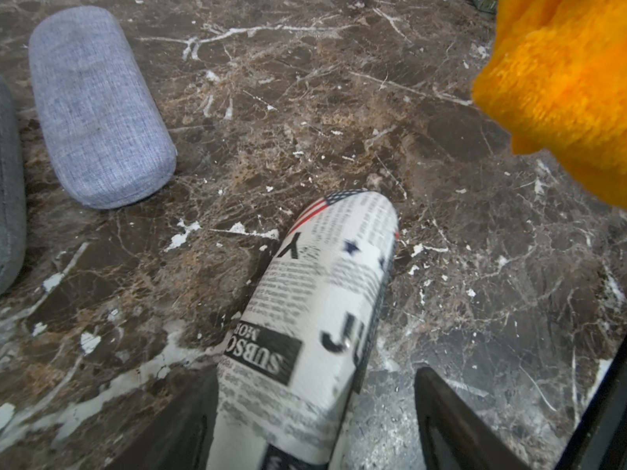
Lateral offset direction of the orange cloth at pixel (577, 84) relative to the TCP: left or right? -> right
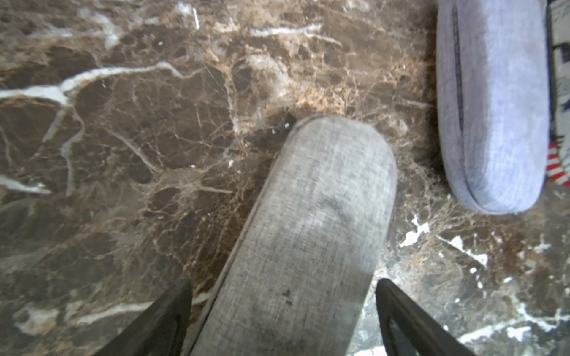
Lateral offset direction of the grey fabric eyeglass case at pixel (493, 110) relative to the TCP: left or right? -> right
